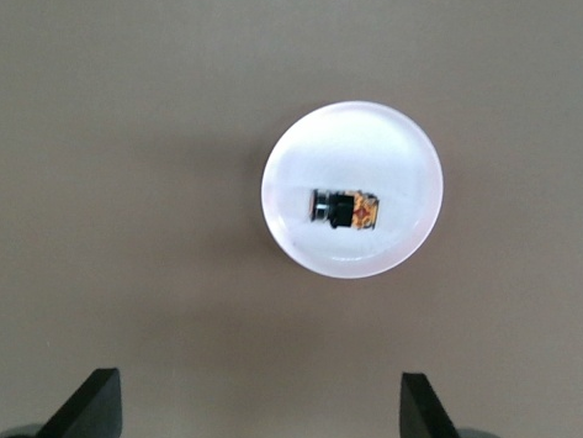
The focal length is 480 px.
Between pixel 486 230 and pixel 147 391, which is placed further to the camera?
pixel 147 391

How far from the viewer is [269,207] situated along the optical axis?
0.487 m

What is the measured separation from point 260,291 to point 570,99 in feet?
1.241

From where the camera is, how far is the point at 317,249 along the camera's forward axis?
0.507m

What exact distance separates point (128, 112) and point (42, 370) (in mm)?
316

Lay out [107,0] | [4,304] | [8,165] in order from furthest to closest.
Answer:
1. [4,304]
2. [8,165]
3. [107,0]

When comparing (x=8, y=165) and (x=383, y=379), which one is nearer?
(x=8, y=165)

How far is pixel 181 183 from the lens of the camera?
1.623 feet

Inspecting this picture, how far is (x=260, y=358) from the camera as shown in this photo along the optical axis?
54.9cm

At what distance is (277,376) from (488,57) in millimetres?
412

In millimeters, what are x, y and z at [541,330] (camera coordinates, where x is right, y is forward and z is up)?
(287, 543, -127)

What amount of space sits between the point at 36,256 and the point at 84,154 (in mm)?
126

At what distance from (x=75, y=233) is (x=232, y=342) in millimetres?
207

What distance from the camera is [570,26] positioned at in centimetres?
45.5

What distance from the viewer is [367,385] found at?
0.560m

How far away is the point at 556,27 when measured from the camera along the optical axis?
1.494ft

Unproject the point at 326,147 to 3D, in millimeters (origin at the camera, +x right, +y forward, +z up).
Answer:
(35, 479, 72)

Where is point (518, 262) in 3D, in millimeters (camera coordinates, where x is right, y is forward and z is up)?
(250, 522, -48)

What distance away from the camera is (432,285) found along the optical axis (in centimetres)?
52.8

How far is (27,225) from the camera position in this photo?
1.657 feet

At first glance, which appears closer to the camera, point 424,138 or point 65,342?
point 424,138

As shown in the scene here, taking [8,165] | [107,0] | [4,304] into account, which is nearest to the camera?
[107,0]

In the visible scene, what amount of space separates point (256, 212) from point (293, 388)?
0.704 ft
